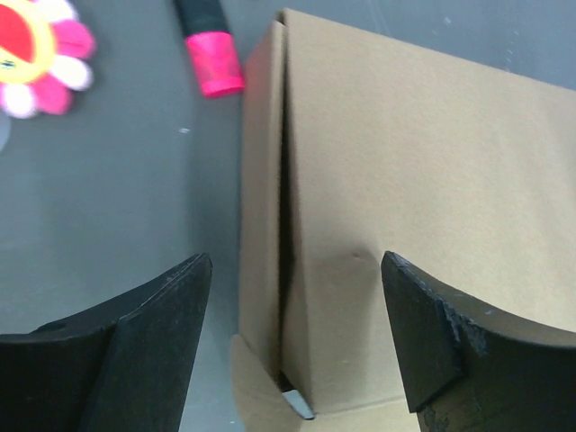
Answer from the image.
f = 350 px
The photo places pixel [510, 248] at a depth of 0.19 m.
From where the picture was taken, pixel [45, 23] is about 0.16 m away.
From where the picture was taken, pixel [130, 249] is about 0.20 m away.
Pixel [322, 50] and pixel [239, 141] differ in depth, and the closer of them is pixel [322, 50].
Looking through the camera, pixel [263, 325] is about 0.16 m away.
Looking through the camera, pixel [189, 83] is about 0.21 m away.
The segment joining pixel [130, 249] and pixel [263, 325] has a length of 0.09 m.
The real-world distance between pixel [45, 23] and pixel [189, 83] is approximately 0.07 m.
